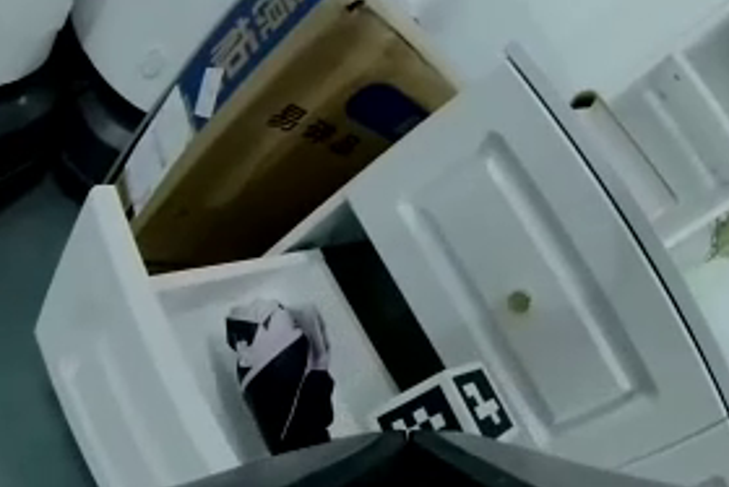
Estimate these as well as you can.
1. Edge to edge, how wide is the drawer located at column 522, row 272? In inches, please. No need to be exact. Reply in plain English.
9 inches
2. Estimate the camera's range to the drawer located at column 522, row 272. In inches, please. No need to be exact. Reply in plain English.
It's roughly 14 inches from the lens.
